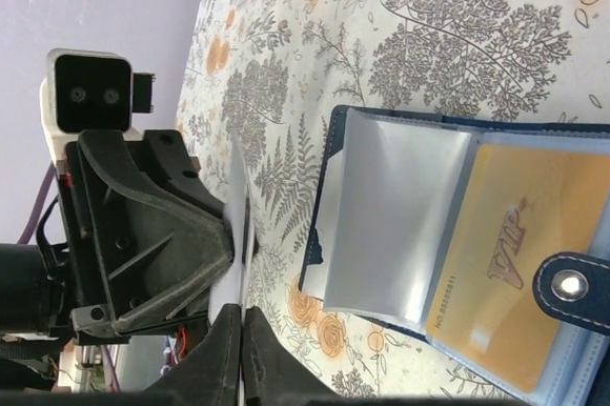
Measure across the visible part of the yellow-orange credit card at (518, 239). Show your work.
Real span ≈ 8.5 cm
Endpoints: (474, 362), (551, 150)
Apparent span = √((551 - 474)² + (362 - 150)²) = 226 px
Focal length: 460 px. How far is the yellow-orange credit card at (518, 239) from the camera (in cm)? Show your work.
Distance = focal length × real span / apparent span = 460 × 8.5 / 226 = 17.3 cm
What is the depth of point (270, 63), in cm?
40.0
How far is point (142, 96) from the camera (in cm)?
26.5
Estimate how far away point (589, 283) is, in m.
0.133
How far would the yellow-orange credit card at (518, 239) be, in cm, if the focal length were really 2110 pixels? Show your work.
Distance = focal length × real span / apparent span = 2110 × 8.5 / 226 = 79.4 cm
